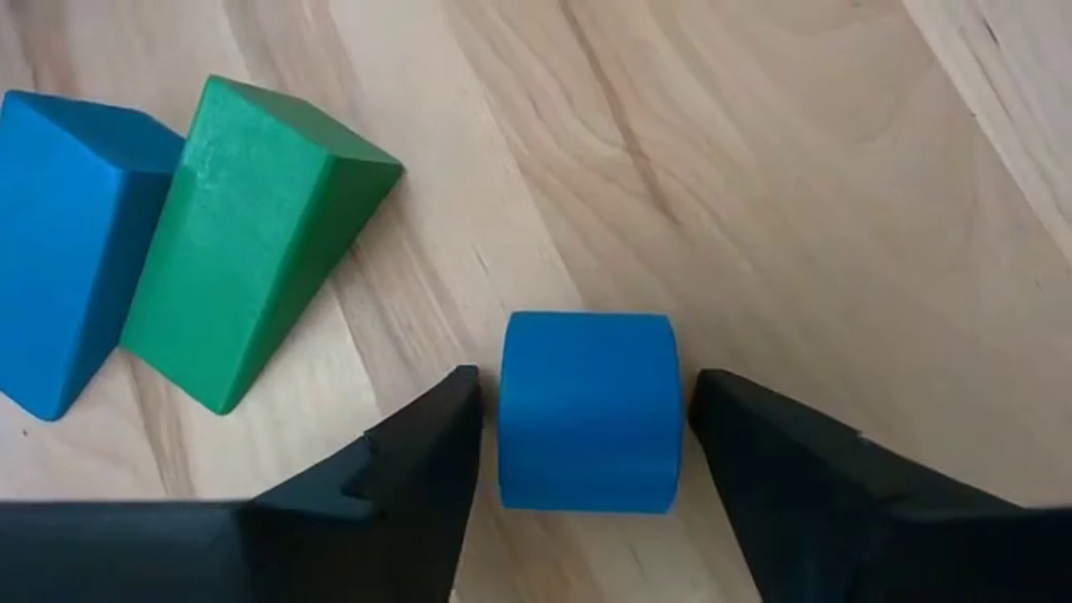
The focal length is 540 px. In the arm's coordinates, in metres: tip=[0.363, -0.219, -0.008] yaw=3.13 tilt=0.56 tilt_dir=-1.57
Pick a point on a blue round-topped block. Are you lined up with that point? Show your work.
Blue round-topped block: at (590, 411)
Spot straight below the gripper: (590, 402)
Gap right in the image: about -0.002 m
Gap up in the image: about -0.002 m
Image right, in the arm's axes = (cos(yaw), sin(yaw)) = (cos(3.13), sin(3.13)) = (-1.000, 0.012)
Image up, in the arm's axes = (-sin(yaw), cos(yaw)) = (-0.012, -1.000)
Move = gap right * image right + gap up * image up = -0.002 * (-1.000, 0.012) + (-0.002) * (-0.012, -1.000) = (0.002, 0.002) m
New position = tip + move = (0.363, -0.219) + (0.002, 0.002) = (0.365, -0.217) m
Distance to move = sqrt(0.002^2 + 0.002^2) = 0.003 m
Lined up (within 0.02 m)? 0.003 < 0.02, so yes
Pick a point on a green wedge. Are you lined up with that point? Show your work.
Green wedge: at (252, 237)
Spot straight below the gripper: (590, 402)
Gap right in the image: about -0.061 m
Gap up in the image: about 0.028 m
Image right, in the arm's axes = (cos(yaw), sin(yaw)) = (cos(3.13), sin(3.13)) = (-1.000, 0.012)
Image up, in the arm's axes = (-sin(yaw), cos(yaw)) = (-0.012, -1.000)
Move = gap right * image right + gap up * image up = -0.061 * (-1.000, 0.012) + 0.028 * (-0.012, -1.000) = (0.061, -0.029) m
New position = tip + move = (0.363, -0.219) + (0.061, -0.029) = (0.424, -0.248) m
Distance to move = sqrt(0.061^2 + (-0.029)^2) = 0.068 m
Lined up (within 0.02 m)? 0.068 >= 0.02, so no
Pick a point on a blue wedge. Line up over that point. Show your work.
Blue wedge: at (76, 243)
Spot straight below the gripper: (590, 402)
Gap right in the image: about -0.093 m
Gap up in the image: about 0.027 m
Image right, in the arm's axes = (cos(yaw), sin(yaw)) = (cos(3.13), sin(3.13)) = (-1.000, 0.012)
Image up, in the arm's axes = (-sin(yaw), cos(yaw)) = (-0.012, -1.000)
Move = gap right * image right + gap up * image up = -0.093 * (-1.000, 0.012) + 0.027 * (-0.012, -1.000) = (0.093, -0.028) m
New position = tip + move = (0.363, -0.219) + (0.093, -0.028) = (0.456, -0.247) m
Distance to move = sqrt(0.093^2 + (-0.028)^2) = 0.097 m
Lined up before the move (within 0.02 m)? 0.097 >= 0.02, so no
